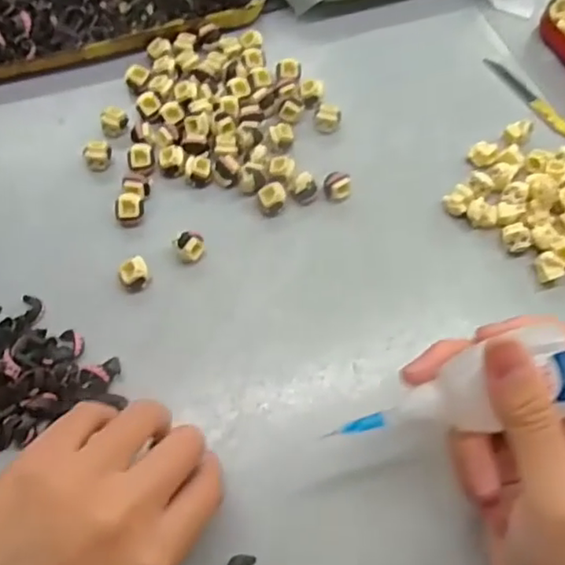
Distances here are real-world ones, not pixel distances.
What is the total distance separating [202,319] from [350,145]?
0.145 meters

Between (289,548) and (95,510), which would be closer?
(95,510)

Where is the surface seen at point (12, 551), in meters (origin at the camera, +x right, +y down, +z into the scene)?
(-0.089, 0.089, 0.194)

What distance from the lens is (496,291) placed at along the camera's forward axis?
34.1 centimetres

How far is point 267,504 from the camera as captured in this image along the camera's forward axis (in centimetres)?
27.8

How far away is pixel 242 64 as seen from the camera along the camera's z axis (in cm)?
37.8

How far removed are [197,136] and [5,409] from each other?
0.183 m

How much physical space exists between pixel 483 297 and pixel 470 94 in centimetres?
14.6

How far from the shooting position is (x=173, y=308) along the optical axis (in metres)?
0.318

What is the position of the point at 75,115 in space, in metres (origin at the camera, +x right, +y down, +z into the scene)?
(-0.133, -0.107, 0.370)

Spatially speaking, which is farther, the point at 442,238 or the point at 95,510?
the point at 442,238

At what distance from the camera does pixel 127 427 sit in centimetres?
23.4

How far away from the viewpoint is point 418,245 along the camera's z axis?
1.144 ft

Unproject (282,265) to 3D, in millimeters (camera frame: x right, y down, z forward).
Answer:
(-1, -10, 336)

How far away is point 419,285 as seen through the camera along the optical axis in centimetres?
33.9

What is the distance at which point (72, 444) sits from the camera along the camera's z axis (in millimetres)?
223

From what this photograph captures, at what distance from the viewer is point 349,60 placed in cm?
40.5

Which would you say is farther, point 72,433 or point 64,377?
point 64,377

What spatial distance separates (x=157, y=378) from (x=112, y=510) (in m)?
0.100

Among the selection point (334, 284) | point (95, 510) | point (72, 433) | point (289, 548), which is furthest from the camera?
point (334, 284)

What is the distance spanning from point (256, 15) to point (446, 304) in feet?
0.760

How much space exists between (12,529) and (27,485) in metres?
0.015

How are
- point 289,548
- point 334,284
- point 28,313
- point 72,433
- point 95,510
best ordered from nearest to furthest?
point 95,510 → point 72,433 → point 289,548 → point 28,313 → point 334,284
